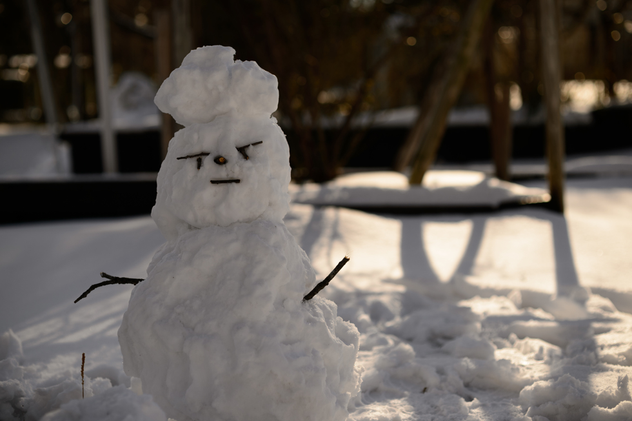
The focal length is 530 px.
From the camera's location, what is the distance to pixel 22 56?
13318 millimetres

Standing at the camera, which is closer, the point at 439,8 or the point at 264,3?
the point at 264,3

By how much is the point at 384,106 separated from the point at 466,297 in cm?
900

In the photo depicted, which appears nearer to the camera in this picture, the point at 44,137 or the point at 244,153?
the point at 244,153

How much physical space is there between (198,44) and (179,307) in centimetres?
496

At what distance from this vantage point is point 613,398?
179 centimetres

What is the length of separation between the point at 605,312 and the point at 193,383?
7.24 feet

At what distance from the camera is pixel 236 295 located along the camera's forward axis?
143 cm

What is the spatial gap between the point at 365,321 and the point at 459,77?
2921 mm

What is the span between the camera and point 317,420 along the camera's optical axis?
1.38 m

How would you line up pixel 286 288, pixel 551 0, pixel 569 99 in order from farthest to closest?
pixel 569 99
pixel 551 0
pixel 286 288

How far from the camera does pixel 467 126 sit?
9.60m

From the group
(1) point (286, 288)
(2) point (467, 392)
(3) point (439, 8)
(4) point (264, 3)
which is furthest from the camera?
(3) point (439, 8)

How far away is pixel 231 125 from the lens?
1.54 metres

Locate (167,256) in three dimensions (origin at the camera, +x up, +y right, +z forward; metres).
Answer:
(-0.13, -0.43, 1.53)

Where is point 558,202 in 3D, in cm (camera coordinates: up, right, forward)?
(7, 214, 464)

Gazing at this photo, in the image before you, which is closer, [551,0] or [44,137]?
[551,0]

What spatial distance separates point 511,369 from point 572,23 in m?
12.2

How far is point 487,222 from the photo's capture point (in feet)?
14.7

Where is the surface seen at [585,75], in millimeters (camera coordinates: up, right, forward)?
(3130, 6267, 12223)

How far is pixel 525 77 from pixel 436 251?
7.29 meters

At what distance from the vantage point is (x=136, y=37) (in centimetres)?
1612

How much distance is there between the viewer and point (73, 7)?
10570 millimetres
